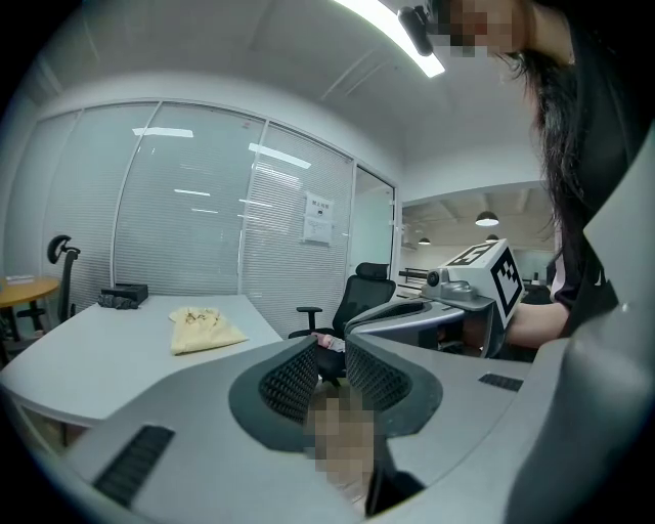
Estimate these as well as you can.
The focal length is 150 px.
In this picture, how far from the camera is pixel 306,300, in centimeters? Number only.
145.0
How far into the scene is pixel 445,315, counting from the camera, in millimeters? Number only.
107
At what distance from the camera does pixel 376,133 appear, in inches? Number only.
74.7
